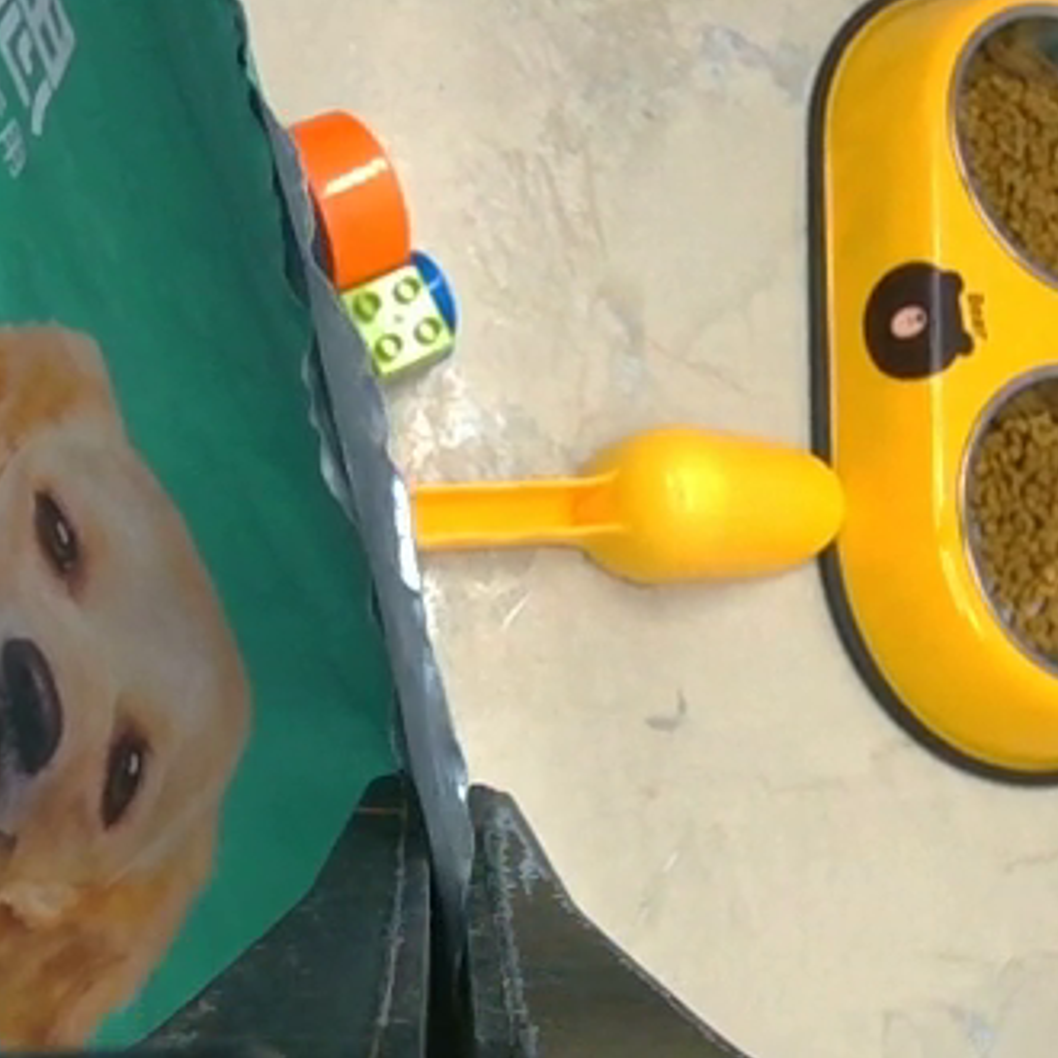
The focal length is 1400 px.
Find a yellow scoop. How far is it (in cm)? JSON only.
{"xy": [700, 501], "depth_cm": 52.4}
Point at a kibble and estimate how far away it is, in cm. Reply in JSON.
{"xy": [1033, 133], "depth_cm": 63.6}
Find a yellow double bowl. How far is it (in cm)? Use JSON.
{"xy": [957, 331], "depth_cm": 57.2}
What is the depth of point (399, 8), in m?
0.552
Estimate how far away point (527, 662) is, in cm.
53.1
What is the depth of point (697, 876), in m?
0.544
